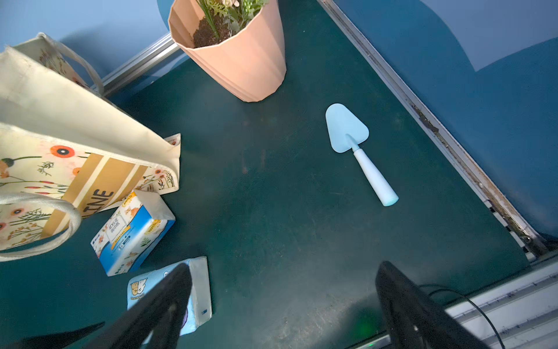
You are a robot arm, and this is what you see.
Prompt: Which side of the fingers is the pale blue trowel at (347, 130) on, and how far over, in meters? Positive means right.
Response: 0.132

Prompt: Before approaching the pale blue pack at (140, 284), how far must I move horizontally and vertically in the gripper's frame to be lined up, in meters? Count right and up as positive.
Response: -0.257, -0.255

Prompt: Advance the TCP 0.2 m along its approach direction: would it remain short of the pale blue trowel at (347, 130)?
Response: Yes

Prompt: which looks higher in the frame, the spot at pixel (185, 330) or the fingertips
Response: The fingertips

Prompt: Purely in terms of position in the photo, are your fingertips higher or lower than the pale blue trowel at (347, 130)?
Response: Lower

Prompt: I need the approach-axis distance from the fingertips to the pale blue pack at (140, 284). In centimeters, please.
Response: 16.5

